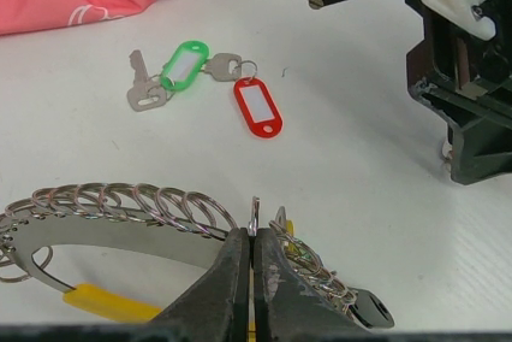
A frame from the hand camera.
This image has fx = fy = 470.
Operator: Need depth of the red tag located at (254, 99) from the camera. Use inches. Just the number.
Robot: 12
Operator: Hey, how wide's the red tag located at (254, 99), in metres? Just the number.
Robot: 0.02
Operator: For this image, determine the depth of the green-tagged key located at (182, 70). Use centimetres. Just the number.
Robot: 31
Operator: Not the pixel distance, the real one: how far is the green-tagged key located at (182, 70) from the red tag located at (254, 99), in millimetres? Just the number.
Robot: 53
